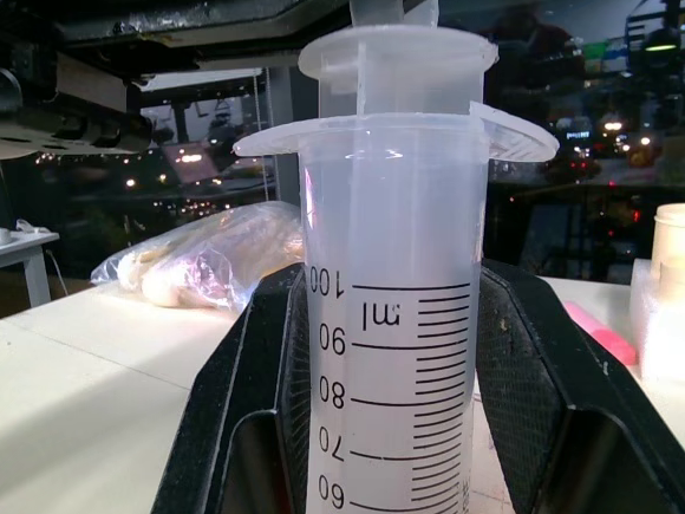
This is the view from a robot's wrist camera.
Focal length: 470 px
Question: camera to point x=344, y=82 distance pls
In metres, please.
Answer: 0.084m

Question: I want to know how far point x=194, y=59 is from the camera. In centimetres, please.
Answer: 9.5cm

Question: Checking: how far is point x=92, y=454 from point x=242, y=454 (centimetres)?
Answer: 31.9cm

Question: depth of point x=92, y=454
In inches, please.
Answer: 12.3in

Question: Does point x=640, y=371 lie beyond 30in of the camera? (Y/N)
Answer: N

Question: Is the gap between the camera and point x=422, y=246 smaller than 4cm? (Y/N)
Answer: N

